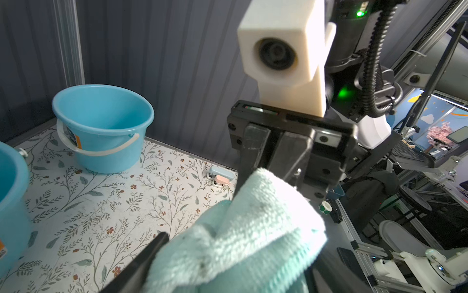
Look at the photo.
1. Am I to the right of the cloth seen at (260, 228), meaning I should slide left? Write 1 for yes and 0 for no.
0
2. depth from camera for the cloth seen at (260, 228)
(in centimeters)
6.5
3. From the hand camera, give the cloth seen at (260, 228)'s vertical offset from the gripper centerline. (in centimeters) Positive means down.
-3.1
